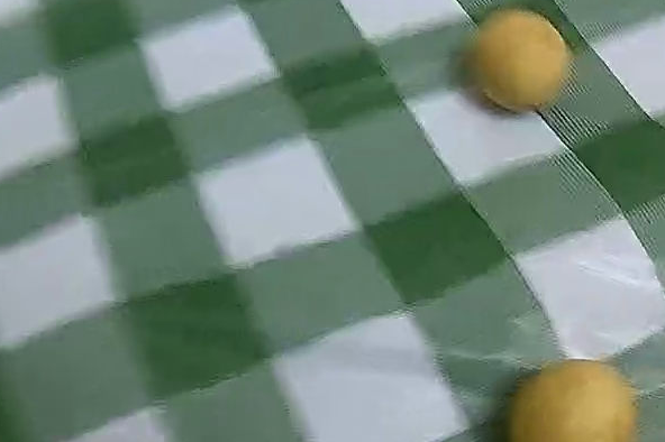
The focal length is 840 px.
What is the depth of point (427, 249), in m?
0.199
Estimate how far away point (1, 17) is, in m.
0.234
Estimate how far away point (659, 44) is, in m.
0.234
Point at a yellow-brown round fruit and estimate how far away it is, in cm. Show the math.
Pixel: (574, 413)
Edge pixels: (509, 429), (636, 429)
Span in pixels = 636 - 509 = 127 px
Physical span ≈ 2.6 cm
Distance = focal length · physical span / span in pixels = 840 · 2.6 / 127 = 17.2 cm
